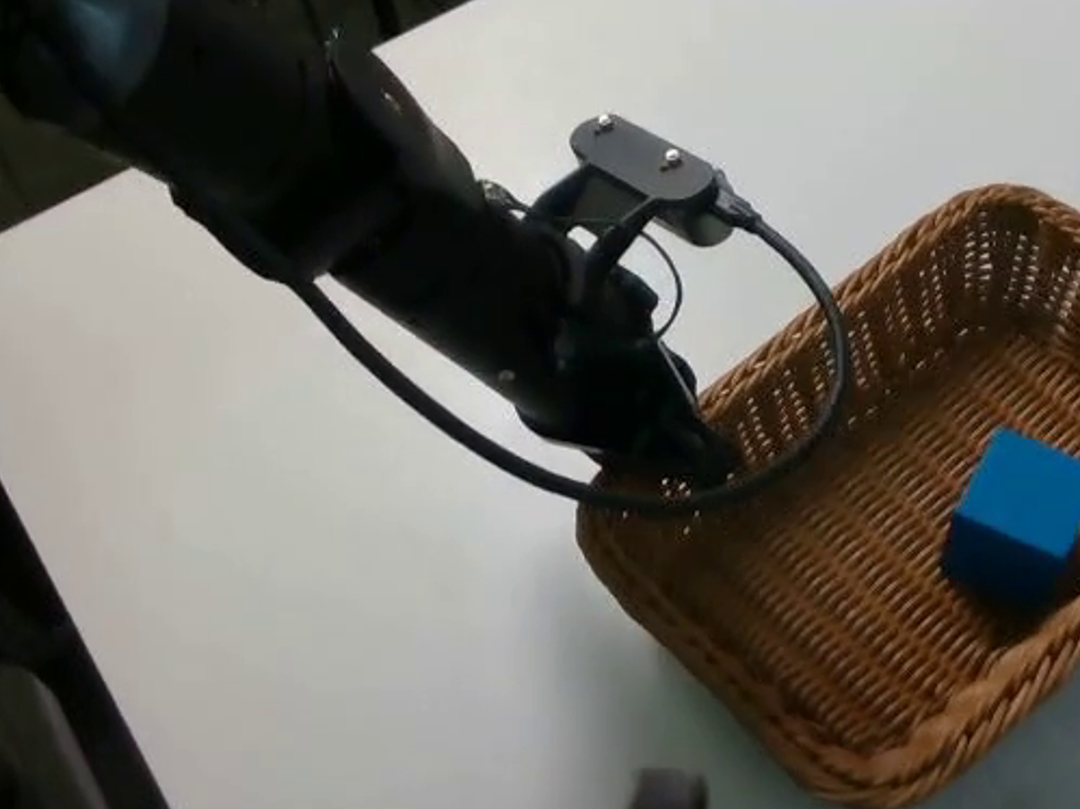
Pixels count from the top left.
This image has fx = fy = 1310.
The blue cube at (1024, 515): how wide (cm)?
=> 5.1
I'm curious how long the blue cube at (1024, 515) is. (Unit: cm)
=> 7.4
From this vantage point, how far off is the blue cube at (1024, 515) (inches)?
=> 22.0
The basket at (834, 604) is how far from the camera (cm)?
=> 60.5
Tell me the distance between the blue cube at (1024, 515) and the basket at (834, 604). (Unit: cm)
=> 9.6
